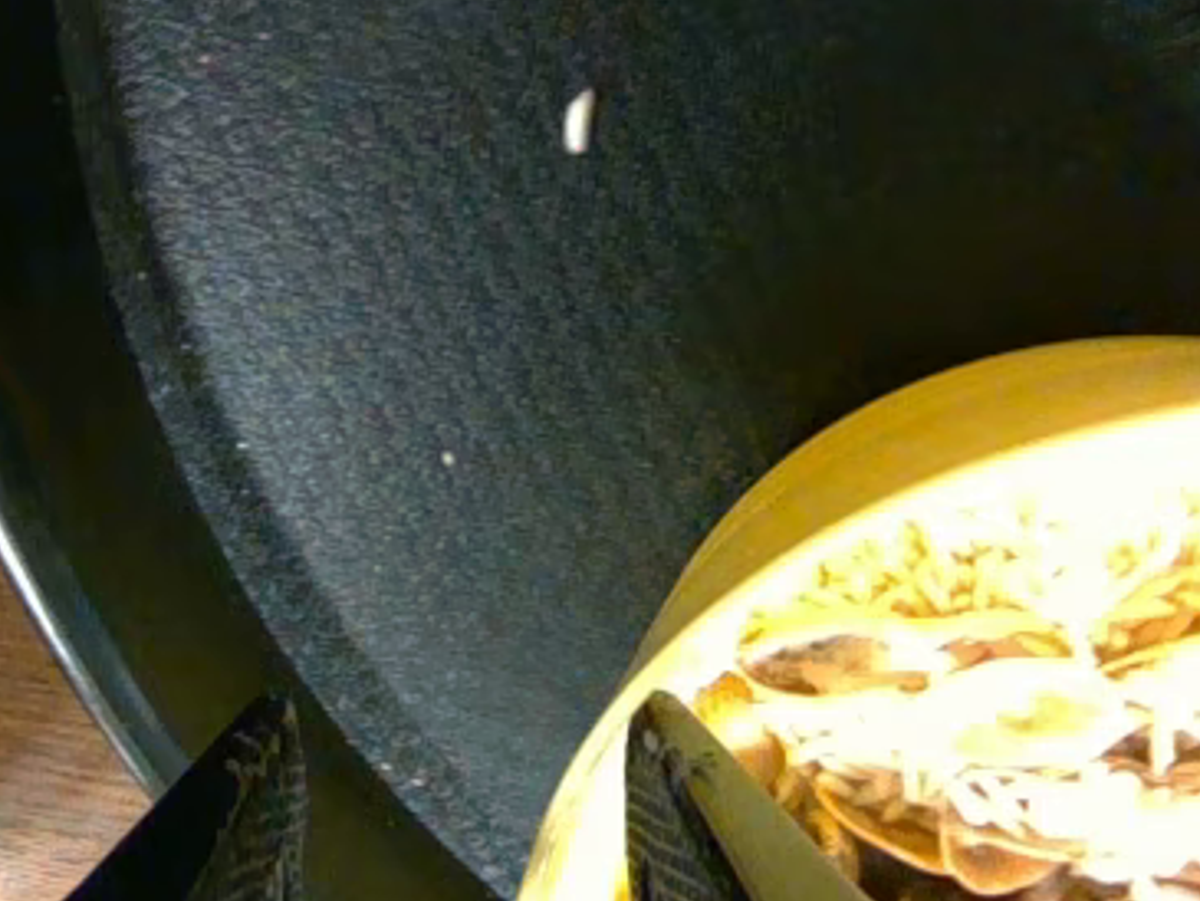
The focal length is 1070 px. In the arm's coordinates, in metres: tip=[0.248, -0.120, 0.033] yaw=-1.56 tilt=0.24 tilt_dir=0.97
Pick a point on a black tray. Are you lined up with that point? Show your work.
Black tray: pixel (373, 366)
Spot straight below the gripper: (527, 542)
Gap right in the picture: about -0.019 m
Gap up in the picture: about 0.021 m
Picture right, in the arm's axes = (cos(yaw), sin(yaw)) = (cos(-1.56), sin(-1.56)) = (0.011, -1.000)
Picture up, in the arm's axes = (-sin(yaw), cos(yaw)) = (1.000, 0.011)
Move = gap right * picture right + gap up * picture up = -0.019 * (0.011, -1.000) + 0.021 * (1.000, 0.011) = (0.021, 0.019) m
Target = tip + move = (0.248, -0.120) + (0.021, 0.019) = (0.269, -0.101) m
Distance to move = sqrt(0.021^2 + 0.019^2) = 0.028 m
Lined up (within 0.02 m)? 0.028 >= 0.02, so no
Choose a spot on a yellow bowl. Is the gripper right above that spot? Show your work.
Yellow bowl: pixel (925, 452)
Spot straight below the gripper: (527, 542)
Gap right in the picture: about 0.039 m
Gap up in the picture: about 0.026 m
Picture right, in the arm's axes = (cos(yaw), sin(yaw)) = (cos(-1.56), sin(-1.56)) = (0.011, -1.000)
Picture up, in the arm's axes = (-sin(yaw), cos(yaw)) = (1.000, 0.011)
Move = gap right * picture right + gap up * picture up = 0.039 * (0.011, -1.000) + 0.026 * (1.000, 0.011) = (0.026, -0.039) m
Target = tip + move = (0.248, -0.120) + (0.026, -0.039) = (0.274, -0.159) m
Distance to move = sqrt(0.026^2 + (-0.039)^2) = 0.047 m
Lined up (within 0.02 m)? 0.047 >= 0.02, so no
